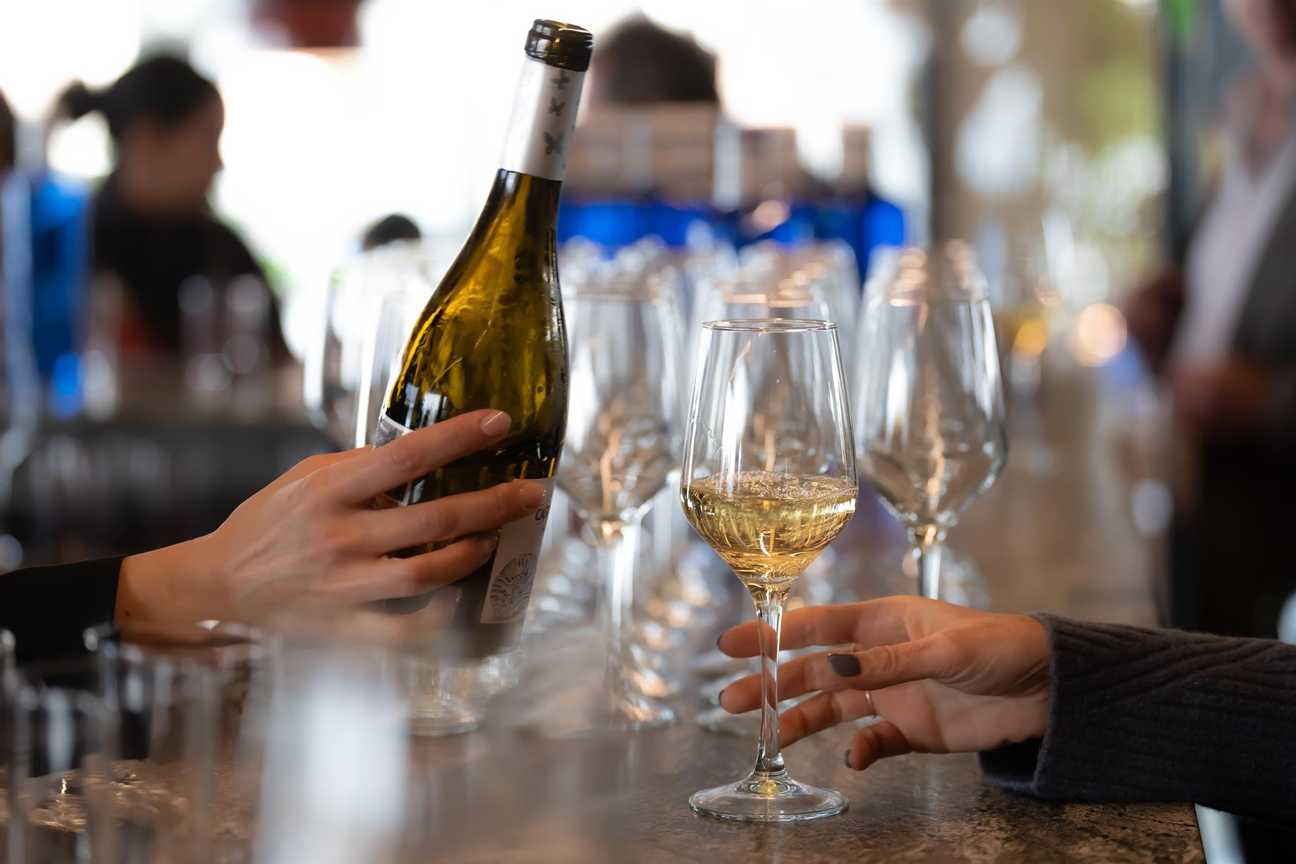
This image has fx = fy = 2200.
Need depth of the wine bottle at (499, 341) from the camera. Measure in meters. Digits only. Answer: 1.099
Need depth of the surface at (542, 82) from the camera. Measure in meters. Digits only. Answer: 0.977
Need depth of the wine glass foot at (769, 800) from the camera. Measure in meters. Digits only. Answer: 0.912
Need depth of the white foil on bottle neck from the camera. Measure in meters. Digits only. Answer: 0.988
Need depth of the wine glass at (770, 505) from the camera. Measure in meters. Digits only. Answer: 0.904
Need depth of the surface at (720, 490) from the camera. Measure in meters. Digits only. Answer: 0.906
